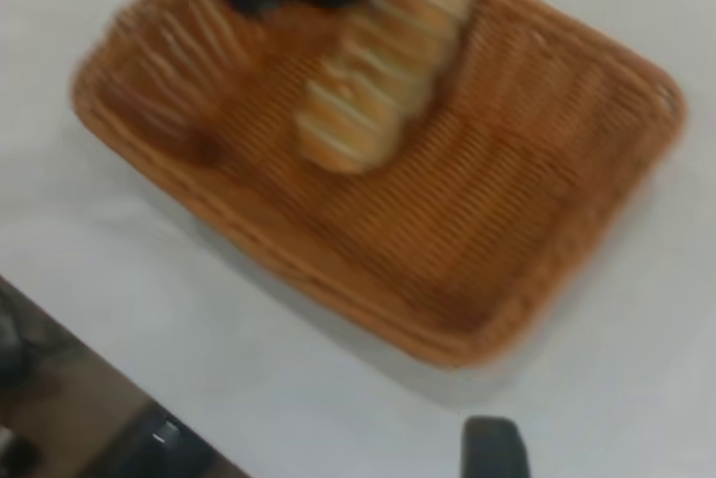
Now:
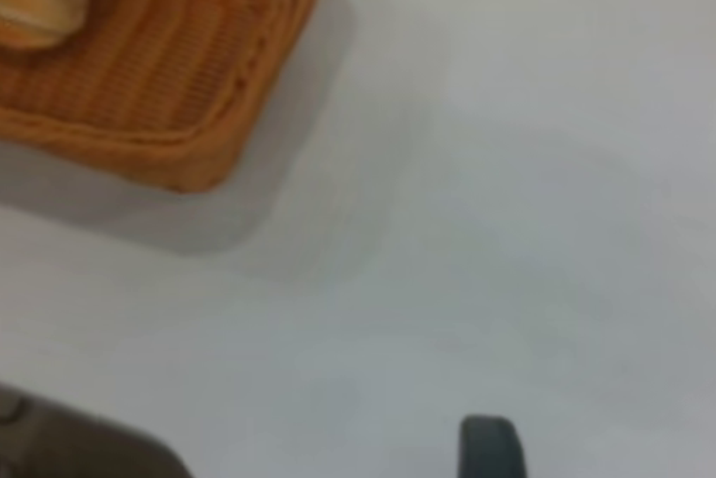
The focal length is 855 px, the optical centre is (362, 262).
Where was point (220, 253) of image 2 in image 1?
[460, 411]
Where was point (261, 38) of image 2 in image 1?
[556, 261]
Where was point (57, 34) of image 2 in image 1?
[364, 164]
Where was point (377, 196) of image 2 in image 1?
[625, 397]
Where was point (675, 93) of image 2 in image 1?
out of view
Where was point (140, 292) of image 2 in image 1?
[381, 429]
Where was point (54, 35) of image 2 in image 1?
[362, 164]
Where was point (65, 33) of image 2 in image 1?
[373, 162]
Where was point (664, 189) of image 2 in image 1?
out of view
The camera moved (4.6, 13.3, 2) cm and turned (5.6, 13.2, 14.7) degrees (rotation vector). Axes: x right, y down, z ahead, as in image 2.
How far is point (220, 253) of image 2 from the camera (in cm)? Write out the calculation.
Match in image 1: (460, 411)
Lens distortion: small
Corrected for the turn = (460, 411) rotated by (-5.6, -13.2, -14.7) degrees = (310, 492)
Parallax in y = 492 - 253 = 239 px
Pixels from centre = 492 - 262 = 230 px
Depth = (focal length * move down - pixels from centre * move ahead) / parallax = (855 * 13.3 - 230 * 2) / 239 = (11371.5 - 460) / 239 = 10911.5 / 239 = 45.7 cm
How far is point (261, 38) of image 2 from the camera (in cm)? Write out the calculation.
Match in image 1: (556, 261)
Lens distortion: small
Corrected for the turn = (556, 261) rotated by (-5.6, -13.2, -14.7) degrees = (362, 320)
Parallax in y = 320 - 38 = 282 px
Pixels from centre = 320 - 262 = 58 px
Depth = (focal length * move down - pixels from centre * move ahead) / parallax = (855 * 13.3 - 58 * 2) / 282 = (11371.5 - 116) / 282 = 11255.5 / 282 = 39.9 cm
